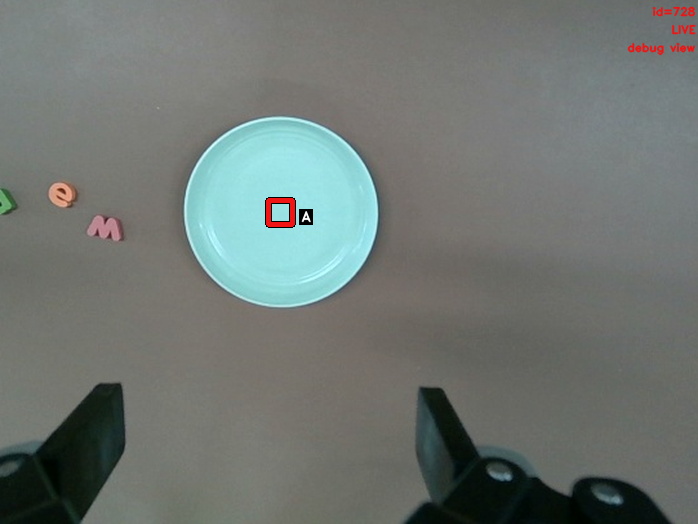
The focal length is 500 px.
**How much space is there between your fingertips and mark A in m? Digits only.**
0.375

